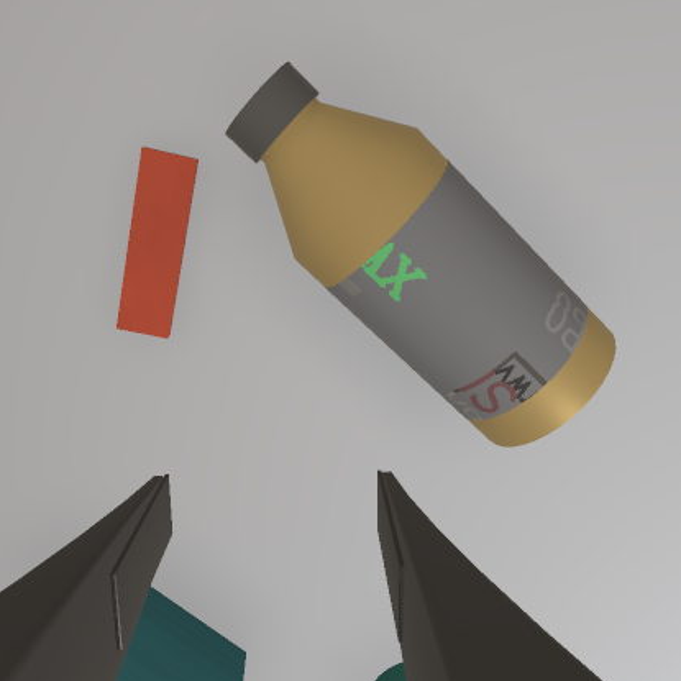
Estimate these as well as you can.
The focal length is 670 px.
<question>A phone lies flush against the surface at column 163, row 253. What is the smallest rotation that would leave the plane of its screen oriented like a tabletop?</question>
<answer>0 degrees</answer>
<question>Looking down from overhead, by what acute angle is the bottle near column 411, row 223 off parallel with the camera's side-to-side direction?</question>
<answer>44 degrees</answer>
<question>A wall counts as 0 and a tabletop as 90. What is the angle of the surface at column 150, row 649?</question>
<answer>0 degrees</answer>
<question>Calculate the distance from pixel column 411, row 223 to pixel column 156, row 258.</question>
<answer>10.2 cm</answer>
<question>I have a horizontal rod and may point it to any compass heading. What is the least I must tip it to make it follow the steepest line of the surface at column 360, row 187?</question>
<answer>29 degrees</answer>
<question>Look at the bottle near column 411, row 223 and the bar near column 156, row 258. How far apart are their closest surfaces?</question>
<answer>2.3 cm</answer>
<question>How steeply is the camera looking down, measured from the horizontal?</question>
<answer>74 degrees</answer>
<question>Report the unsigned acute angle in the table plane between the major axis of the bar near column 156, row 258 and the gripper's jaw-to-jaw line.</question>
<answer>77 degrees</answer>
